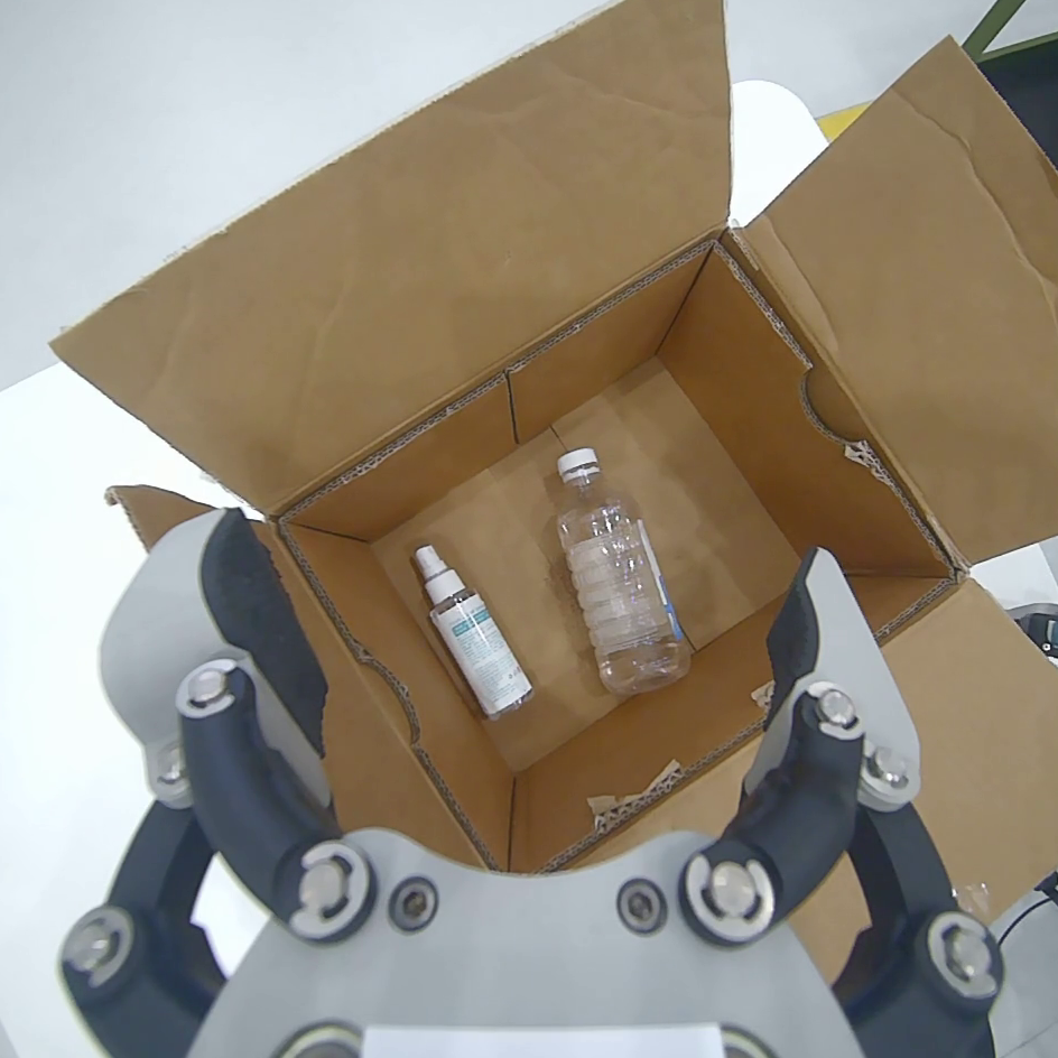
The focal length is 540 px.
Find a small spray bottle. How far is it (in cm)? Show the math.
Location: (473, 631)
Edges: (420, 547), (513, 709)
Size in the image = √((513 − 420)² + (709 − 547)²) = 187 px
Physical size ≈ 13.8 cm
Distance from the camera = focal length × physical size ÷ size in the image = 540 × 13.8 ÷ 187 = 39.9 cm
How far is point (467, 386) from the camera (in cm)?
28.6
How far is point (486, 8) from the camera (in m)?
1.166
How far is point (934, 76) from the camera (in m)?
0.215
